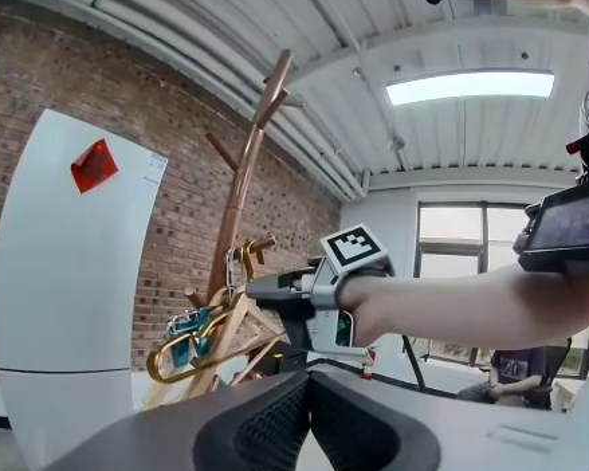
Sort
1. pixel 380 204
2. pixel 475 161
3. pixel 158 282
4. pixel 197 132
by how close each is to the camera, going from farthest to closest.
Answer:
1. pixel 380 204
2. pixel 475 161
3. pixel 197 132
4. pixel 158 282

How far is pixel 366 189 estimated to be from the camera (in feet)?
9.343

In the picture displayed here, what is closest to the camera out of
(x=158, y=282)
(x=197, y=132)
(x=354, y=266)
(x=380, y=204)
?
(x=354, y=266)

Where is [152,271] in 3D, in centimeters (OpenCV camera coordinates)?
(-92.7, 20.5, 116.0)

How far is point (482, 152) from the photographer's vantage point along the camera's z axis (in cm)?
179.5

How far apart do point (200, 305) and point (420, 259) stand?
9.742 ft

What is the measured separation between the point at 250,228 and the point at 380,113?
5.689 feet

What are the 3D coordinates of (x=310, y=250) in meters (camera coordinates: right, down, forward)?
(0.202, 0.184, 2.539)

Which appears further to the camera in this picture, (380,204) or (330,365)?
(380,204)

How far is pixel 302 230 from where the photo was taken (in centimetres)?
243.1

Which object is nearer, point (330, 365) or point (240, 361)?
point (240, 361)

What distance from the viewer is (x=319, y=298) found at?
0.665 feet

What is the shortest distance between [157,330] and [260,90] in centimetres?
191.6

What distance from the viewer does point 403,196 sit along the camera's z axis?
8.998 feet

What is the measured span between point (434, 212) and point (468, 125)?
1.329 m

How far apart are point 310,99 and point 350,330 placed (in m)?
2.271

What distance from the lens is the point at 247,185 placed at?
39.7 cm

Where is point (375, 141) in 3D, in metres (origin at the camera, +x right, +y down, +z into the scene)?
(0.949, -1.165, 2.295)

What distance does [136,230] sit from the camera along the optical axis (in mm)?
645

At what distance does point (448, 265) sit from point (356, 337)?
290.8cm

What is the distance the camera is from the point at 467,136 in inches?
66.77

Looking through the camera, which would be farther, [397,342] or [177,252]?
[397,342]

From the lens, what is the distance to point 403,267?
8.084 ft
